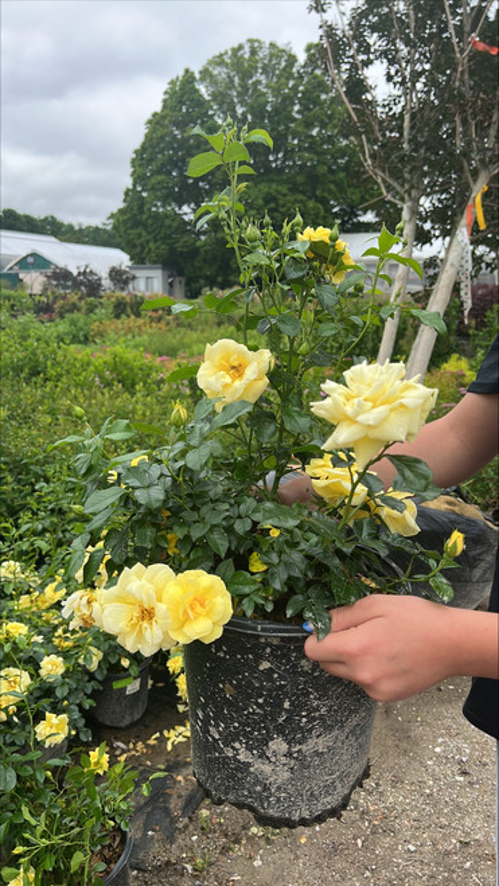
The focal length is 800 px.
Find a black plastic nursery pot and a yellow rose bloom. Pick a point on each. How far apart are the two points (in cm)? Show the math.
Black plastic nursery pot: pixel (273, 725), depth ≈ 96.7 cm
Yellow rose bloom: pixel (374, 409), depth ≈ 72.2 cm
Gap across the image ≈ 38.1 cm
Depth gap = 96.7 − 72.2 = 24.5 cm
Total distance = √(gap across the image² + depth gap²) = √(38.1² + 24.5²) = 45.3 cm
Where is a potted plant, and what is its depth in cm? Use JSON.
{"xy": [238, 519], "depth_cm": 93.8}
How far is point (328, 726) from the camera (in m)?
0.984
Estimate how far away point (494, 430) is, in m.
1.033
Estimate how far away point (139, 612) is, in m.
0.842
